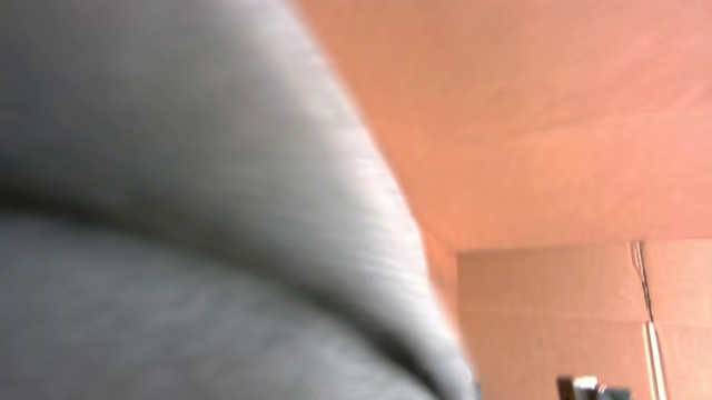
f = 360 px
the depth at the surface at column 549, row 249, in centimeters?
103.7 centimetres
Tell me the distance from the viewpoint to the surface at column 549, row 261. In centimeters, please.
102.7 centimetres
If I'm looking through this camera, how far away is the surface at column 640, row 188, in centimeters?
61.8 centimetres
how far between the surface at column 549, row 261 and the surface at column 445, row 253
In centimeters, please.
29.4 centimetres
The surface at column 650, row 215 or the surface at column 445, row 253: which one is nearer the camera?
the surface at column 650, row 215
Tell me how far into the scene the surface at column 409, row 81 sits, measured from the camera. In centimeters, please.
40.9 centimetres
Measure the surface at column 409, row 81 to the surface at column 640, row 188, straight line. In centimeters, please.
49.1 centimetres
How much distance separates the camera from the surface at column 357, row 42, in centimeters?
36.2 centimetres
